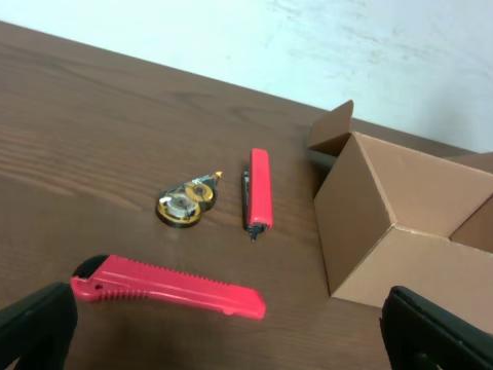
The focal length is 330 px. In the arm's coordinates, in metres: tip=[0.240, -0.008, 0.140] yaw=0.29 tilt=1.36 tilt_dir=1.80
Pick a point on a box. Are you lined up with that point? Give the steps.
Box: at (417, 241)
Spot straight below the gripper: below the picture
Gap right in the picture ≈ 0.166 m
Gap up in the picture ≈ 0.115 m
Picture right, in the arm's axes = (cos(yaw), sin(yaw)) = (cos(0.29), sin(0.29)) = (0.958, 0.286)
Picture up, in the arm's axes = (-sin(yaw), cos(yaw)) = (-0.286, 0.958)
Move = gap right * picture right + gap up * picture up = 0.166 * (0.958, 0.286) + 0.115 * (-0.286, 0.958) = (0.126, 0.158) m
Target = tip + move = (0.240, -0.008) + (0.126, 0.158) = (0.366, 0.150) m
Length of the move = sqrt(0.126^2 + 0.158^2) = 0.202 m
Lined up (within 0.02 m)? 0.202 >= 0.02, so no
